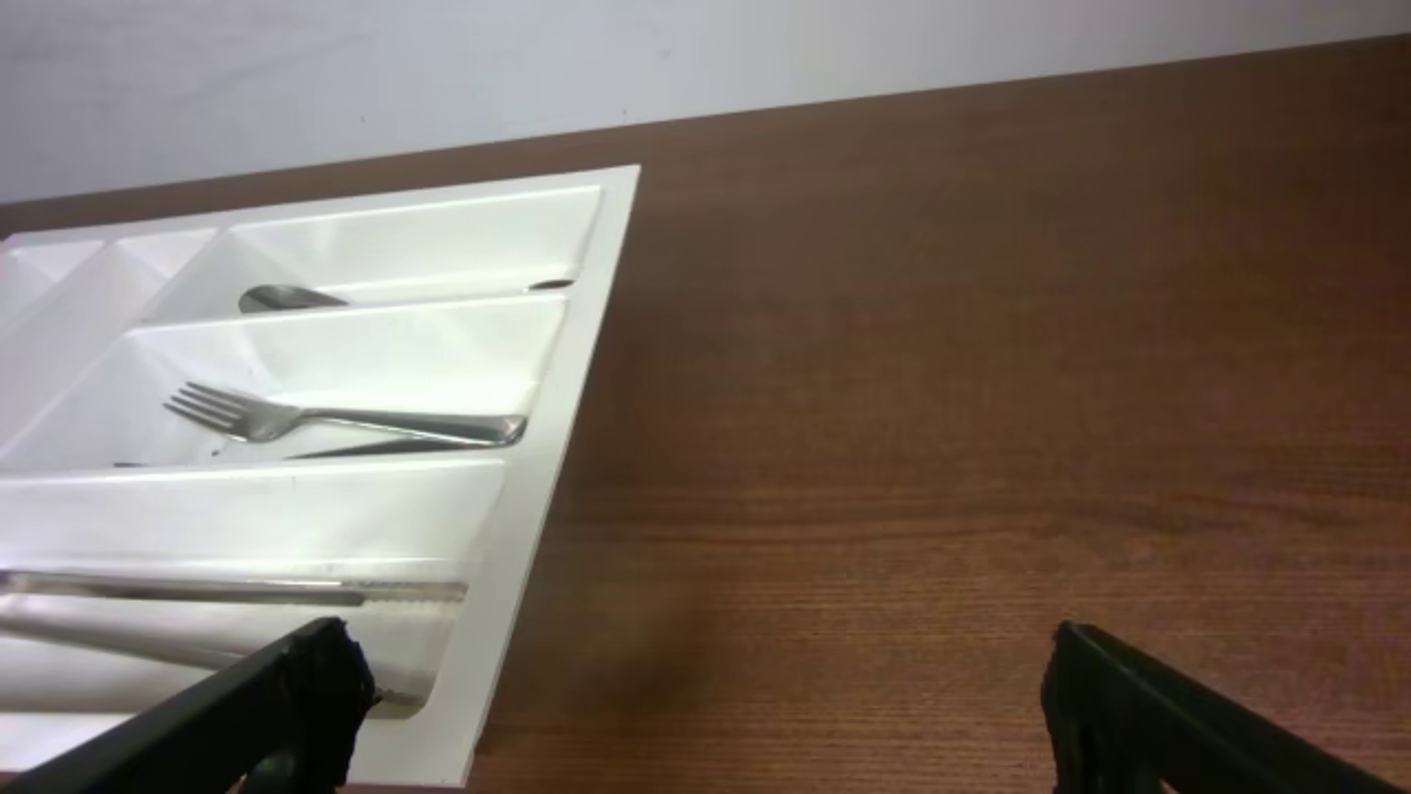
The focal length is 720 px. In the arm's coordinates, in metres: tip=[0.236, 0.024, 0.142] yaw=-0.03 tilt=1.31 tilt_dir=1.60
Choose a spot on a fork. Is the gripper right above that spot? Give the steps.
Fork: at (270, 420)
Spot straight below the gripper: below the image
Offset right in the image ≈ -0.270 m
Offset up in the image ≈ 0.238 m
Image right, in the arm's axes = (cos(yaw), sin(yaw)) = (cos(-0.03), sin(-0.03)) = (1.000, -0.030)
Image up, in the arm's axes = (-sin(yaw), cos(yaw)) = (0.030, 1.000)
Move = offset right × image right + offset up × image up = -0.270 × (1.000, -0.030) + 0.238 × (0.030, 1.000) = (-0.263, 0.246) m
Target = tip + move = (0.236, 0.024) + (-0.263, 0.246) = (-0.027, 0.270) m
Length of the move = √((-0.263)² + 0.246²) = 0.360 m
Lined up (within 0.02 m)? 0.360 ≥ 0.02, so no
